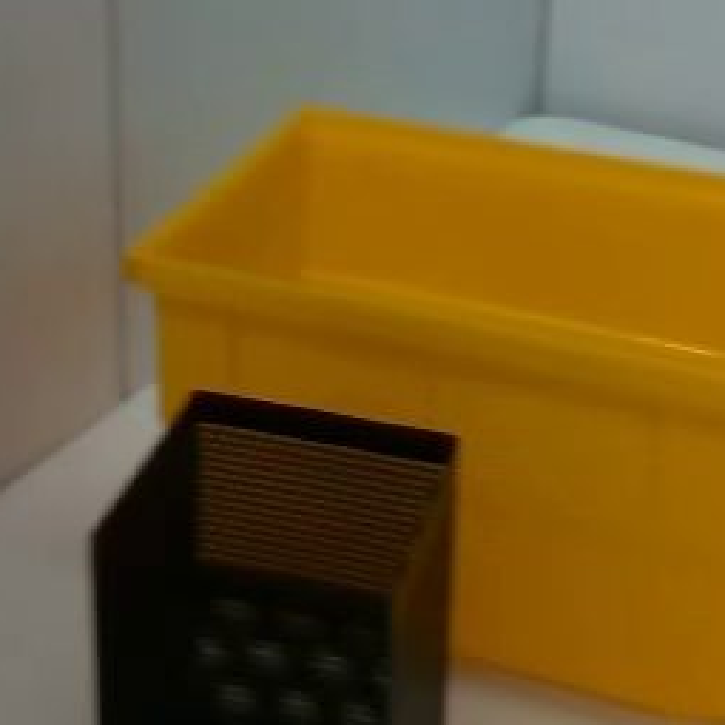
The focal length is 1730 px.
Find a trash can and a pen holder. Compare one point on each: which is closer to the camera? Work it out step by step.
Trash can: pixel (530, 413), depth ≈ 47.6 cm
Pen holder: pixel (288, 666), depth ≈ 38.8 cm
Depths: 38.8 < 47.6
Closer: pen holder
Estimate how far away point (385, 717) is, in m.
0.384
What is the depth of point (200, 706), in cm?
40.0
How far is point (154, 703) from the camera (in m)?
0.403
